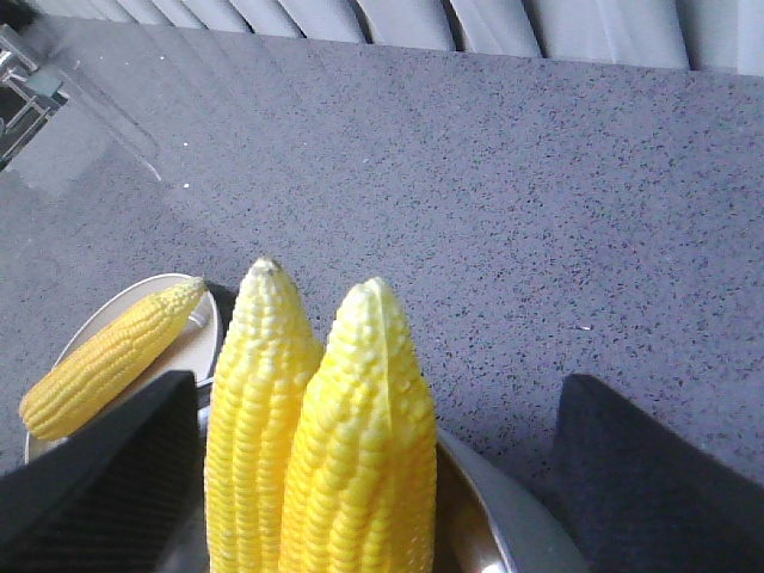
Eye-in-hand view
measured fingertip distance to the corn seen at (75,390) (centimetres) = 41.3
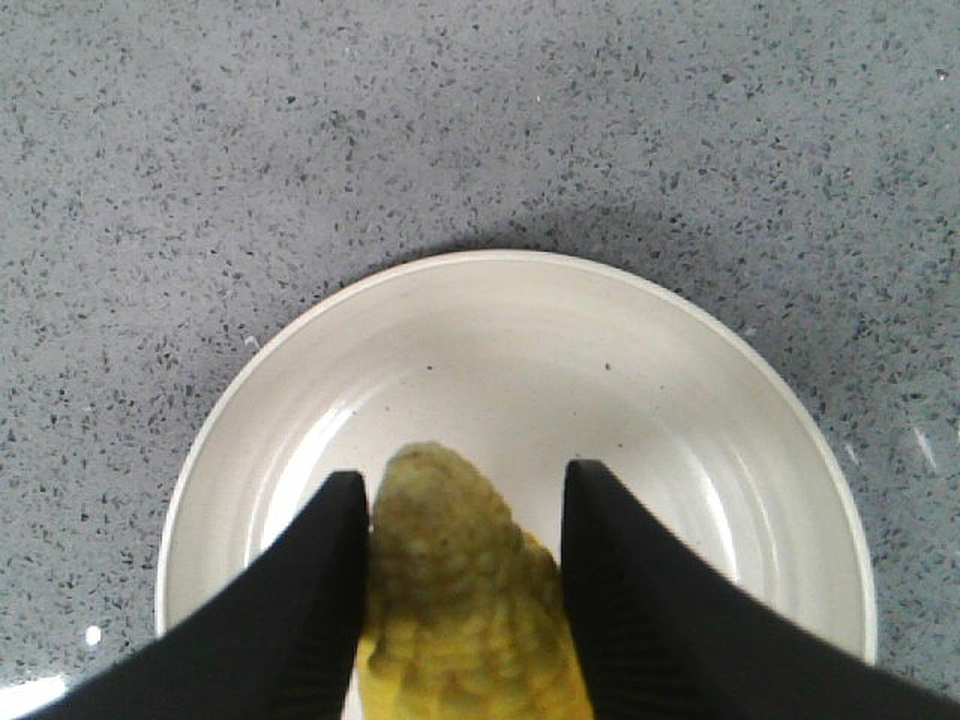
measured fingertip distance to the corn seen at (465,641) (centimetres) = 1.8
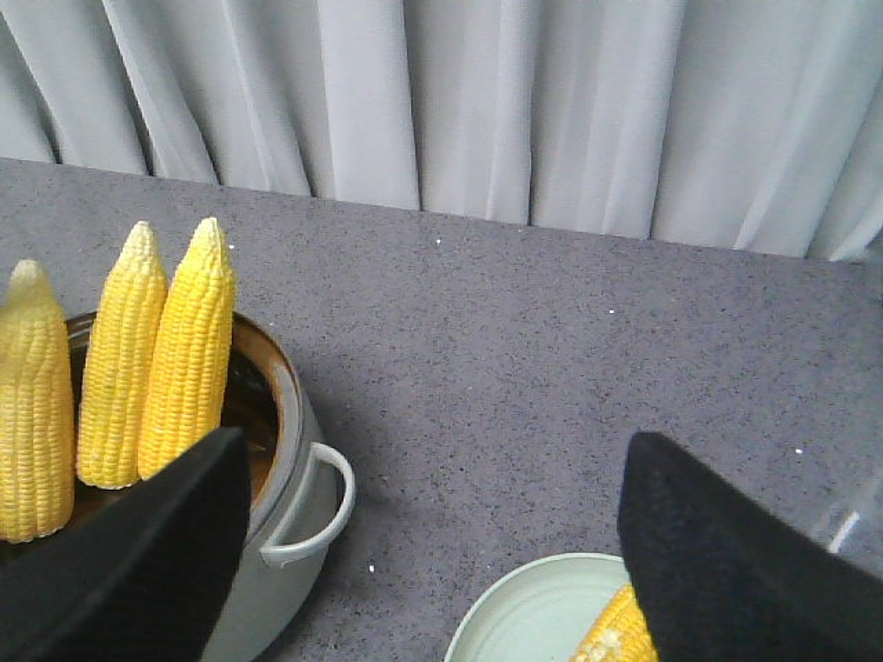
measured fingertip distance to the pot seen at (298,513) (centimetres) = 29.3
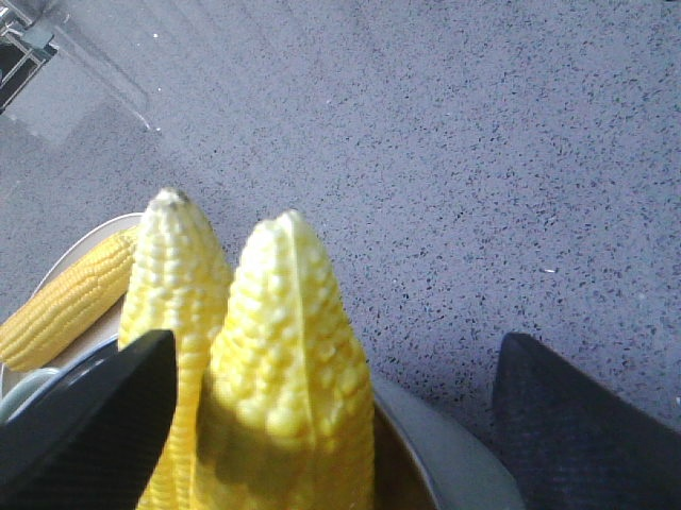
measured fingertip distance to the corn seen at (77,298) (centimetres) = 36.0
